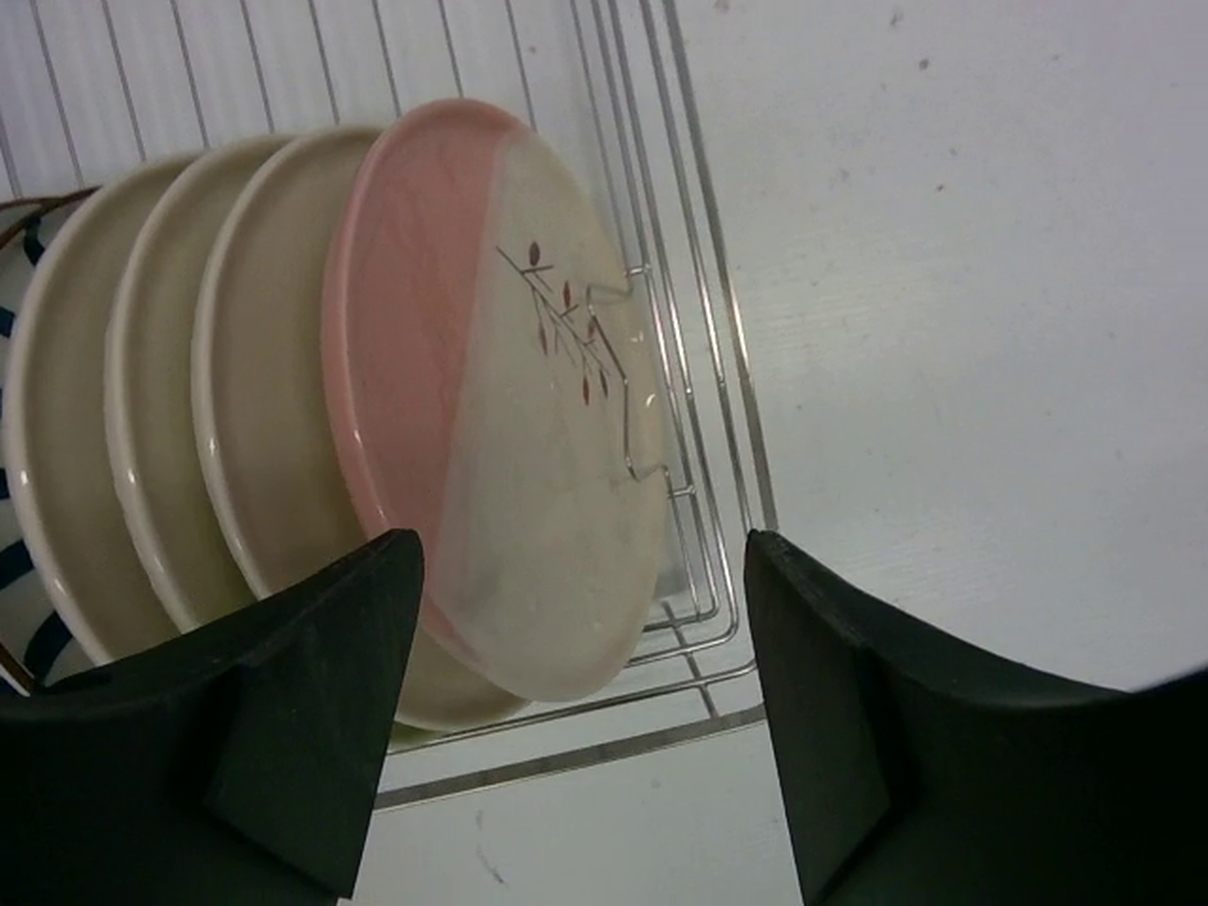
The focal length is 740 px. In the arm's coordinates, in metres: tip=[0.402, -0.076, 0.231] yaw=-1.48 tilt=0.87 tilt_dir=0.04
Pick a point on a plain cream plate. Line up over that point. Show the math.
Plain cream plate: at (57, 453)
Going straight down, the gripper lands at: (573, 503)
Error right in the picture ≈ -0.123 m
Error up in the picture ≈ 0.018 m
Picture right, in the arm's axes = (cos(yaw), sin(yaw)) = (cos(-1.48), sin(-1.48)) = (0.091, -0.996)
Picture up, in the arm's axes = (-sin(yaw), cos(yaw)) = (0.996, 0.091)
Move = error right × picture right + error up × picture up = -0.123 × (0.091, -0.996) + 0.018 × (0.996, 0.091) = (0.007, 0.124) m
Target = tip + move = (0.402, -0.076) + (0.007, 0.124) = (0.409, 0.048) m
Length of the move = √(0.007² + 0.124²) = 0.124 m
Already lined up (within 0.02 m)? 0.124 ≥ 0.02, so no
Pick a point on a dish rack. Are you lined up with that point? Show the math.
Dish rack: at (116, 83)
Going straight down, the gripper lands at: (573, 503)
Error right in the picture ≈ -0.215 m
Error up in the picture ≈ 0.195 m
Picture right, in the arm's axes = (cos(yaw), sin(yaw)) = (cos(-1.48), sin(-1.48)) = (0.091, -0.996)
Picture up, in the arm's axes = (-sin(yaw), cos(yaw)) = (0.996, 0.091)
Move = error right × picture right + error up × picture up = -0.215 × (0.091, -0.996) + 0.195 × (0.996, 0.091) = (0.175, 0.232) m
Target = tip + move = (0.402, -0.076) + (0.175, 0.232) = (0.577, 0.156) m
Length of the move = √(0.175² + 0.232²) = 0.291 m
Lined up (within 0.02 m)? 0.291 ≥ 0.02, so no
